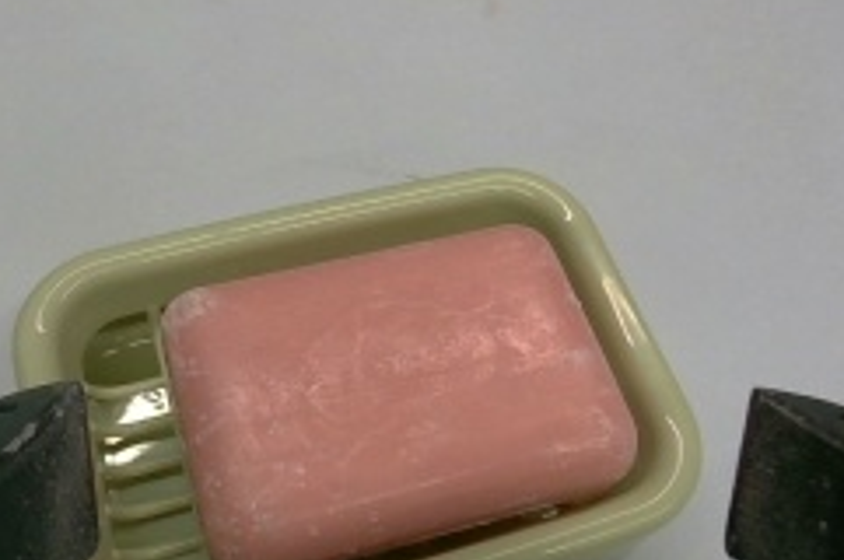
[request] how long the pink soap bar is in centimetres?
[reply] 7.5
[request] What's the grasp width for the pink soap bar in centimetres?
[reply] 5.1
[request] please estimate depth for the pink soap bar
I need it in centimetres.
[reply] 13.1
